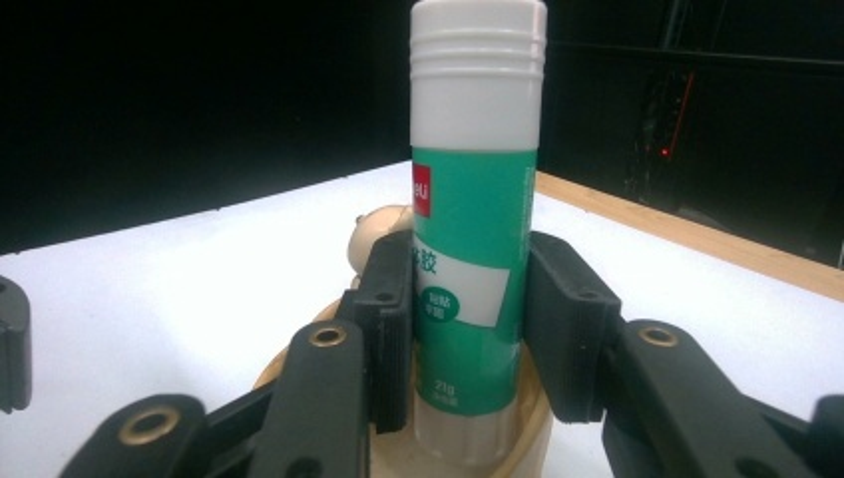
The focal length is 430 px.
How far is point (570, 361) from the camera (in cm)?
7.4
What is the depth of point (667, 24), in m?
1.677
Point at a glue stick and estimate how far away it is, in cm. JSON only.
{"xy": [476, 36], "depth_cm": 7.1}
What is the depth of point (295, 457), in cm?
4.5
